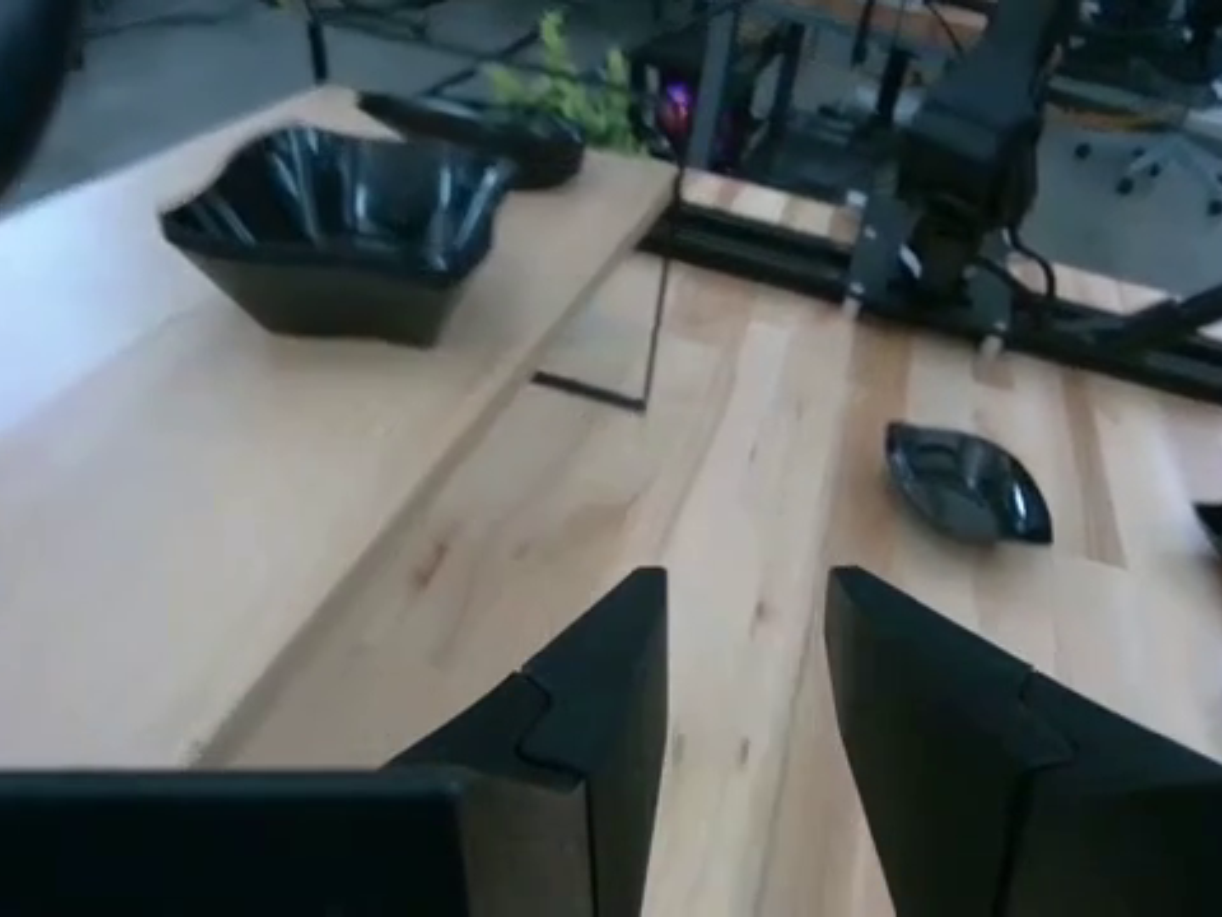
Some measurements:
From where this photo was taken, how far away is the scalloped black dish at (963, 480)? Depth: 45.6 cm.
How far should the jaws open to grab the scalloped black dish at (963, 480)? 8.1 cm wide.
